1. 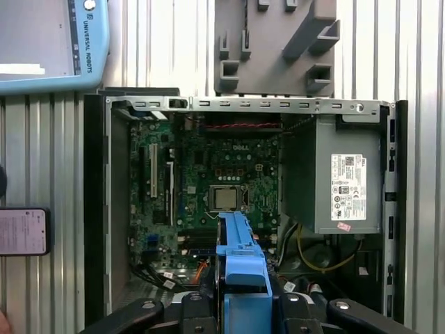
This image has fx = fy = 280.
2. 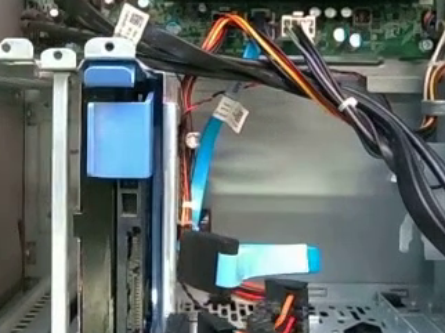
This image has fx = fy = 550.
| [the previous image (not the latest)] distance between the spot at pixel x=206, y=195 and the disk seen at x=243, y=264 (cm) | 32.7 |
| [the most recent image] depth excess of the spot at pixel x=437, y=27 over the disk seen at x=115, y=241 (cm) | 12.9 |
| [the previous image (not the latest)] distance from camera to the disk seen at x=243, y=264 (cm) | 12.9 |
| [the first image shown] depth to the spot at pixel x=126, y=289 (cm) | 41.7 |
